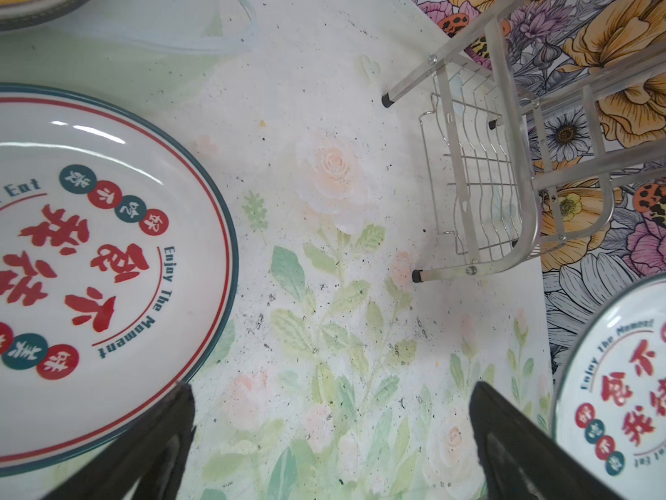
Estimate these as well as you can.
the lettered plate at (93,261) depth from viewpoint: 18.1 centimeters.
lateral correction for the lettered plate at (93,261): Left.
